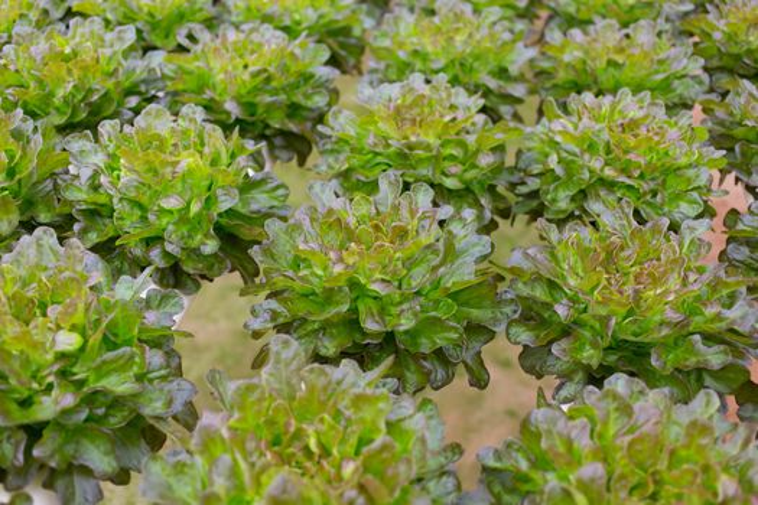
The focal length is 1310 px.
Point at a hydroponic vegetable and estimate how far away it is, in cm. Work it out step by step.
Pixel: (383, 283)
Opposite edges: (253, 248), (507, 315)
Size in the image = √((507 − 253)² + (315 − 248)²) = 263 px
Actual size ≈ 25.0 cm
Distance = focal length × actual size ÷ size in the image = 1310 × 25.0 ÷ 263 = 124.5 cm
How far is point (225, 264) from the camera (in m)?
1.363
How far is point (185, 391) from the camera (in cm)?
119.9
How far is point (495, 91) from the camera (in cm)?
162.9
